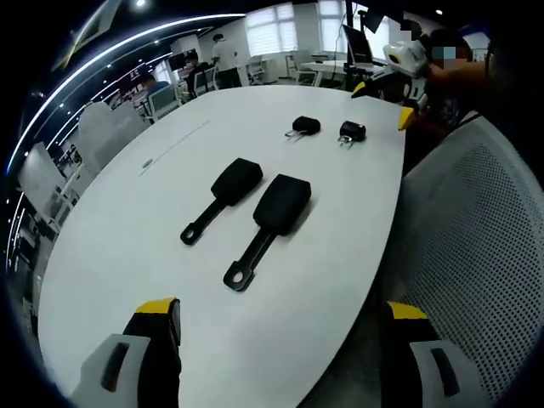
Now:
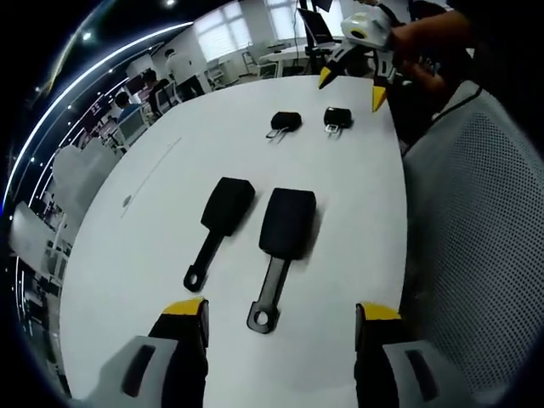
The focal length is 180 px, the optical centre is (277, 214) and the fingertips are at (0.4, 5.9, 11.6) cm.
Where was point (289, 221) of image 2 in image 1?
[283, 200]
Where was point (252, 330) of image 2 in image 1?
[227, 286]
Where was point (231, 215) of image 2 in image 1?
[237, 189]
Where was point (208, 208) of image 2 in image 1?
[219, 180]
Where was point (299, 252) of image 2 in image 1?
[286, 229]
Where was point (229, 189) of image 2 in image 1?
[241, 168]
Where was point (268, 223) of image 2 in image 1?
[264, 200]
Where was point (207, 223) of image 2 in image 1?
[215, 192]
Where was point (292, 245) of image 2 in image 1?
[281, 222]
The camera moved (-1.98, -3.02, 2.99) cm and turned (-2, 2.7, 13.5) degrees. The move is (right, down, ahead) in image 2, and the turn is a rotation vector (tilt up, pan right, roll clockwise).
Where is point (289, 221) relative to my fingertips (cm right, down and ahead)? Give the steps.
Same point in image 1: (283, 200)
Lens distortion: small
With the camera's turn undone = (283, 200) rotated by (2, -2.7, -13.5) degrees = (270, 194)
Parallax in y = 194 − 221 = -27 px
Pixels from centre = 194 − 214 = -20 px
Depth = (focal length × move down − pixels from centre × move ahead) / parallax = (180 × (-3.02) − (-20) × 2.99) / (-27) = (-543.6 − (-59.8)) / (-27) = -483.8 / (-27) = 17.9 cm
Right of the camera = (x − centre x) × depth / focal length = (289 − 277) × 17.9 / 180 = 1.2 cm
Down from the camera = (y − centre y) × depth / focal length = (221 − 214) × 17.9 / 180 = 0.7 cm
From the fingertips = (right, down, depth) − fingertips = (1.2, 0.7, 17.9) − (0.4, 5.9, 11.6) = (0.8, -5.2, 6.3) cm
Between the fingers? no
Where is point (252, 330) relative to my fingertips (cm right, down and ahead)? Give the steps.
Same point in image 1: (227, 286)
Lens distortion: too large to triangulate
Depth ≈ 15.2 cm
Right of the camera ≈ -2.5 cm
Down from the camera ≈ 11.6 cm
From the fingertips = (right, down, depth) − fingertips = (-2.5, 11.6, 15.2) − (0.4, 5.9, 11.6) = (-2.9, 5.7, 3.6) cm
Between the fingers? no
